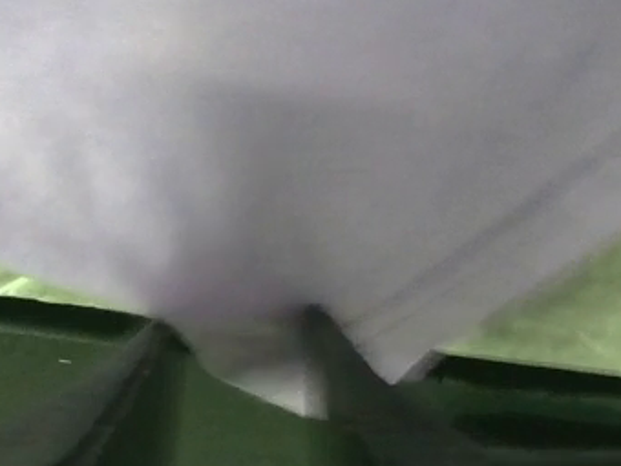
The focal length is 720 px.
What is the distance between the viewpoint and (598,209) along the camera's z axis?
0.433 ft

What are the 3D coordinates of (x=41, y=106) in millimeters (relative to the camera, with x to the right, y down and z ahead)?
(-42, -20, 111)

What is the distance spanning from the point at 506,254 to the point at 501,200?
14 millimetres

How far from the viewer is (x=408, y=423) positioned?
89 mm

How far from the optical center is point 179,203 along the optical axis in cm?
12.5

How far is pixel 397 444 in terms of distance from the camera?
80 millimetres

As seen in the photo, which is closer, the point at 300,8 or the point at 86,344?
the point at 300,8

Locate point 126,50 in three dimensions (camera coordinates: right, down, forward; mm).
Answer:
(-27, -27, 106)

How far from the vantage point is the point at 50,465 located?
2.78 inches

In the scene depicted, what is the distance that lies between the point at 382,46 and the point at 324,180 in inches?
1.02

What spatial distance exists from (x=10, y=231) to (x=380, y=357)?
0.080 meters

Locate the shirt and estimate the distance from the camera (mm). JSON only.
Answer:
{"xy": [216, 44], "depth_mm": 106}

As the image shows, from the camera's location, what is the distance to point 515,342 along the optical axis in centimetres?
15.6

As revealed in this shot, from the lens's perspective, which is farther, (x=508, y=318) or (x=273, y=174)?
(x=508, y=318)

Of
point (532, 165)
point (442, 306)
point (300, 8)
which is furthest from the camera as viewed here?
point (442, 306)

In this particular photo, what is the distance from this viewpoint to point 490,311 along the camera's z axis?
14.9 centimetres

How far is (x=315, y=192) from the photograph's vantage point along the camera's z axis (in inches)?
4.95

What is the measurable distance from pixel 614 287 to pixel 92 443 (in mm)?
110
